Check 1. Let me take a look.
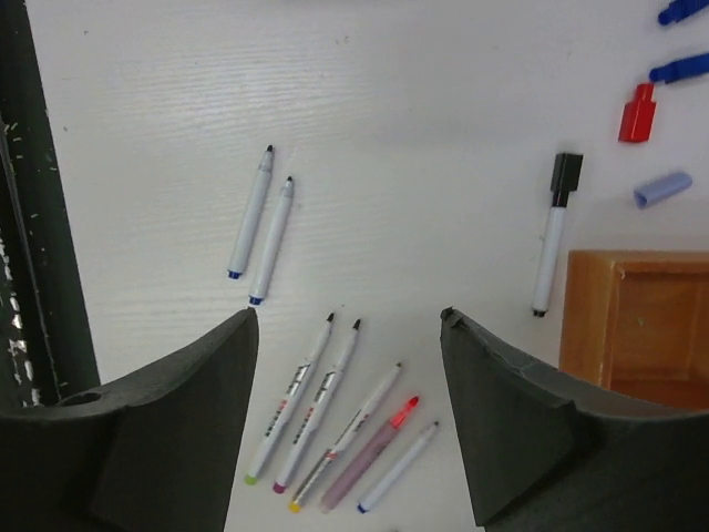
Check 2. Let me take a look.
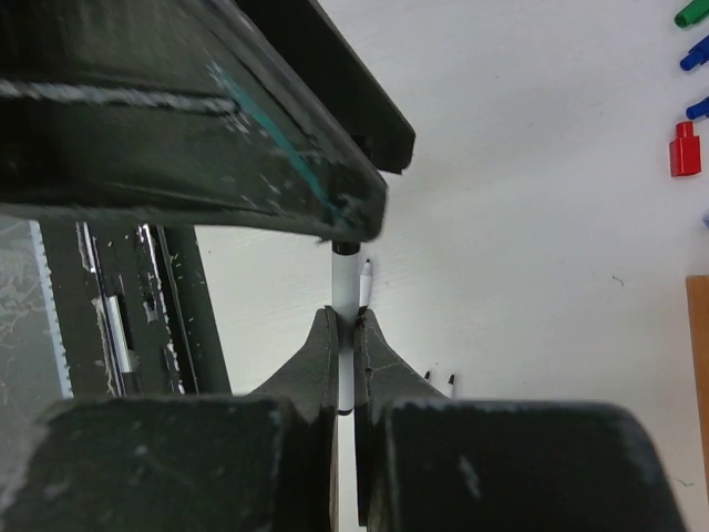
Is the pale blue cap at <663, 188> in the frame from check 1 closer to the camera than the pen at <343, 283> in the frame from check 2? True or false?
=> False.
